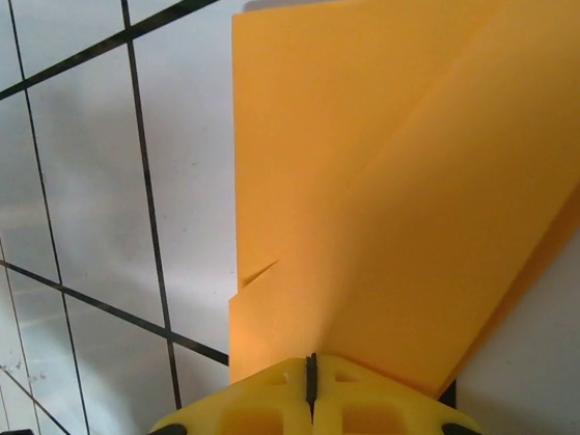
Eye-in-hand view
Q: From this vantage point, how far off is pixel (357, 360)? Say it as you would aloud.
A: Nine centimetres
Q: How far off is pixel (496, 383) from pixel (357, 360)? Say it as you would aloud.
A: Three centimetres
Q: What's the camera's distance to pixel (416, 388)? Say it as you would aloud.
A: Eight centimetres
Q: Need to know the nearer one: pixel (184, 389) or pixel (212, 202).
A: Pixel (212, 202)
